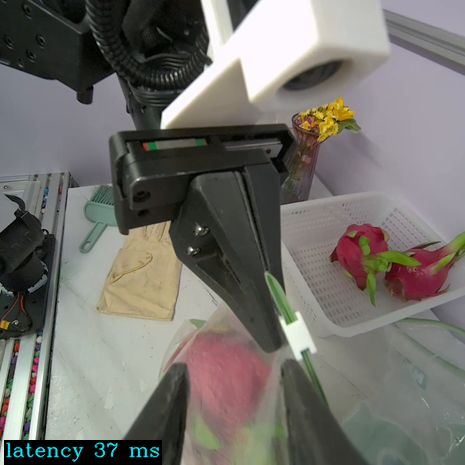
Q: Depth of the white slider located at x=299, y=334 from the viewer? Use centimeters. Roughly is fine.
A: 10
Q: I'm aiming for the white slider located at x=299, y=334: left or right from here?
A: right
